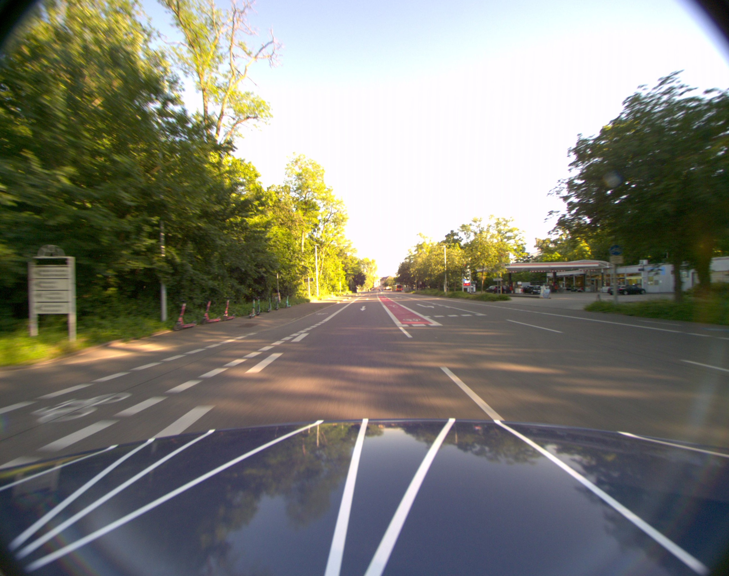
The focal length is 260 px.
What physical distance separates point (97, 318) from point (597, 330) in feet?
57.2

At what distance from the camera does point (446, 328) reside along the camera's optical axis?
9910 millimetres

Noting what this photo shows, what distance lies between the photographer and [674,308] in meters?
10.8

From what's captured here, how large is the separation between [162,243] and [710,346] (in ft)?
58.9

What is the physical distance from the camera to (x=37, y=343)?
6.48 m

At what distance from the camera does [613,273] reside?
1688 inches

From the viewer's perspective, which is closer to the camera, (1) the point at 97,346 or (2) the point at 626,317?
(1) the point at 97,346

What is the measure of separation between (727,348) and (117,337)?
16527 mm

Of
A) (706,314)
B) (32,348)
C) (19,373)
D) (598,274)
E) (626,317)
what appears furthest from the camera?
(598,274)

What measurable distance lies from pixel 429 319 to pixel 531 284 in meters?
63.7

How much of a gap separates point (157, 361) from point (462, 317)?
12.0 meters

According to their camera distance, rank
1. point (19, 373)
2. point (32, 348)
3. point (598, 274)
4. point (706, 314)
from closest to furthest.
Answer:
point (19, 373) < point (32, 348) < point (706, 314) < point (598, 274)

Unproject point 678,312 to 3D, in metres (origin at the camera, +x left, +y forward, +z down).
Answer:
(-12.71, 10.42, 0.89)

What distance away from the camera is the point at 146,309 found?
10.4 m

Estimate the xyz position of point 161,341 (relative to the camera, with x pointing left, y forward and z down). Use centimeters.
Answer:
(704, 881, 174)

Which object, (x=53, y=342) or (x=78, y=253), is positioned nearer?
(x=53, y=342)

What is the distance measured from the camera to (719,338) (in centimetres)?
742

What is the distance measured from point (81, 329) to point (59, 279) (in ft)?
6.68

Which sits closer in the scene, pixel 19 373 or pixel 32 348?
pixel 19 373

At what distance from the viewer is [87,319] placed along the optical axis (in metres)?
8.82

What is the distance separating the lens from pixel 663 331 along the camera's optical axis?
851 cm

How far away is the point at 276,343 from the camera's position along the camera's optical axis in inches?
328

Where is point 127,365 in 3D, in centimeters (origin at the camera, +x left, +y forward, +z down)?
(588, 631, 184)
